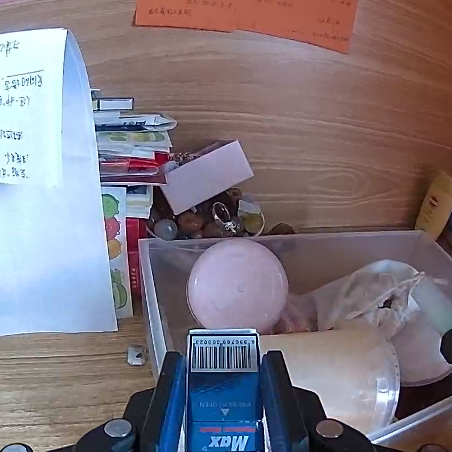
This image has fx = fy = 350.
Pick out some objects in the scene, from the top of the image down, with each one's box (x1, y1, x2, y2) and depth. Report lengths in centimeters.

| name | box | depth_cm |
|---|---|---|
| pink sticky note | [161, 140, 253, 215] | 26.6 |
| pink round container | [187, 238, 288, 334] | 20.6 |

